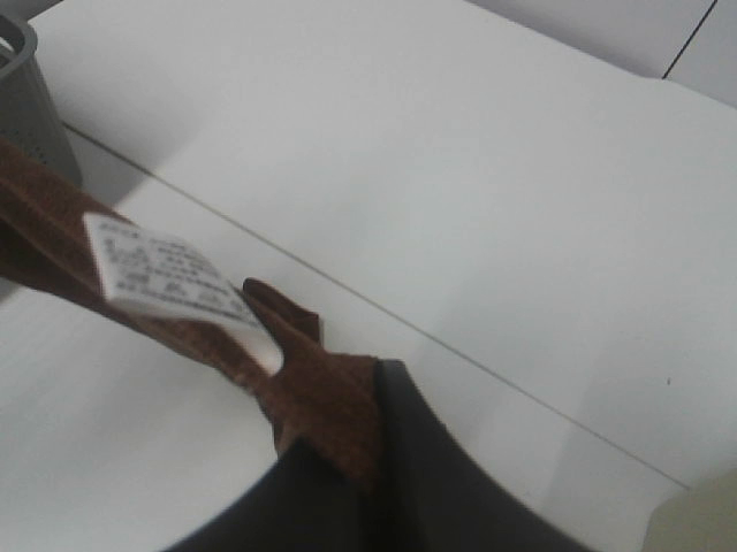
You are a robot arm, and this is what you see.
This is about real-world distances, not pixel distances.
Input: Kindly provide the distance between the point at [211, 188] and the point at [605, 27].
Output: It's about 20 in.
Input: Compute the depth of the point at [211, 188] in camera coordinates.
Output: Around 21 in.
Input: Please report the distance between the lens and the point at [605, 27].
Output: Depth: 28 in.
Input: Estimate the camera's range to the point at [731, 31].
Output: Estimated at 25 in.
